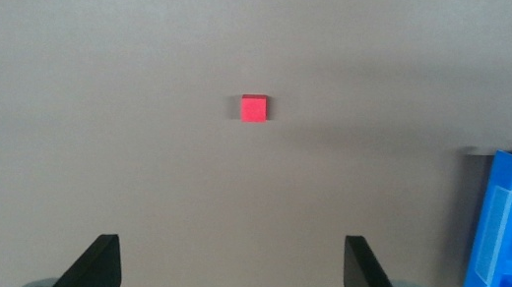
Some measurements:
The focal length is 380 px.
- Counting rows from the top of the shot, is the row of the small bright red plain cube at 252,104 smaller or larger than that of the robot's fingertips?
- Smaller.
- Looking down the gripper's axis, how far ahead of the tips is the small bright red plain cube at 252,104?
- 39.1 cm.
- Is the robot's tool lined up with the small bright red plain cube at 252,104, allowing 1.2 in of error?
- No.
